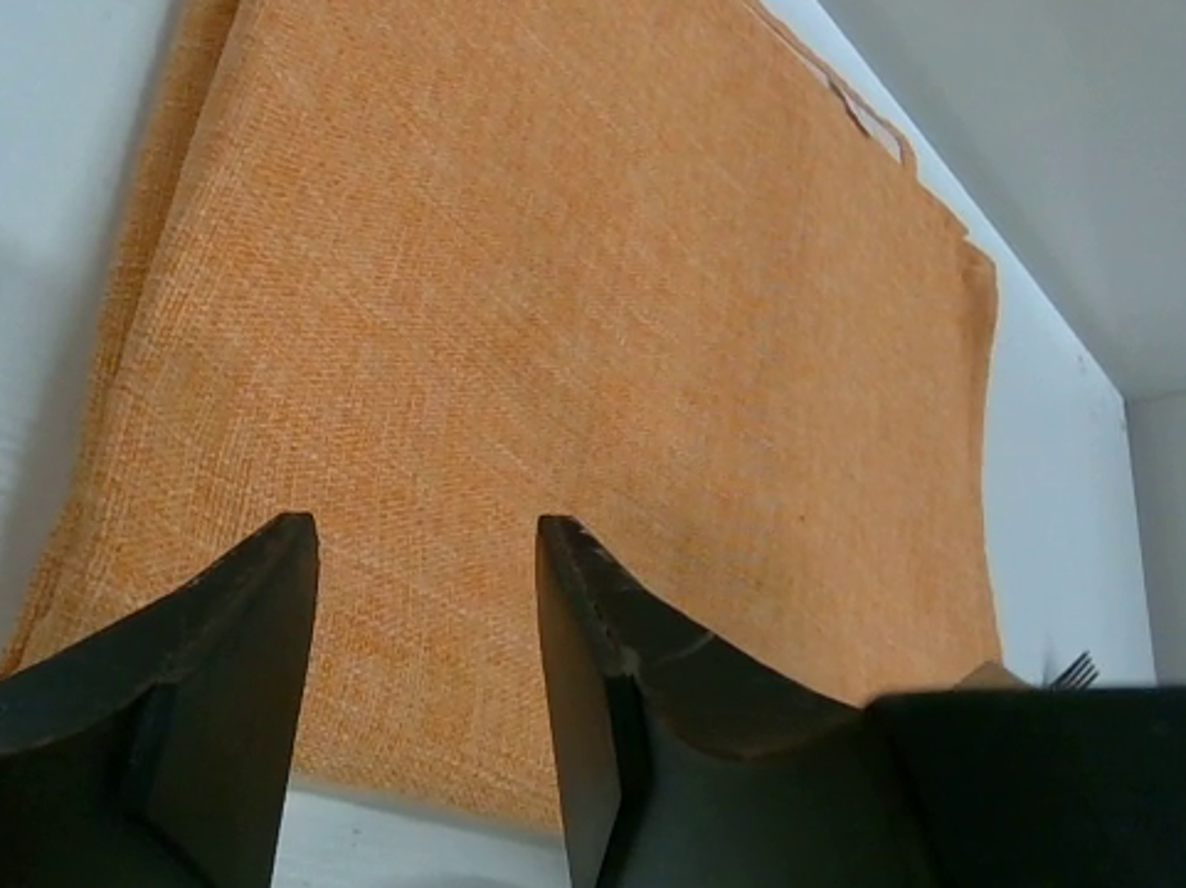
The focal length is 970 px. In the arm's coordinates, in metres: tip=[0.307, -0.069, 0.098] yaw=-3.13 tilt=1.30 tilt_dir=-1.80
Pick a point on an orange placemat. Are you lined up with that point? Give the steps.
Orange placemat: pixel (511, 230)
Spot straight below the gripper: (176, 604)
Offset right in the picture ≈ 0.094 m
Offset up in the picture ≈ 0.126 m
Picture right, in the arm's axes = (cos(yaw), sin(yaw)) = (cos(-3.13), sin(-3.13)) = (-1.000, -0.012)
Picture up, in the arm's axes = (-sin(yaw), cos(yaw)) = (0.012, -1.000)
Move = offset right · picture right + offset up · picture up = 0.094 · (-1.000, -0.012) + 0.126 · (0.012, -1.000) = (-0.092, -0.127) m
Target = tip + move = (0.307, -0.069) + (-0.092, -0.127) = (0.215, -0.196) m
Distance to move = √((-0.092)² + (-0.127)²) = 0.157 m
Lined up (within 0.02 m)? 0.157 ≥ 0.02, so no
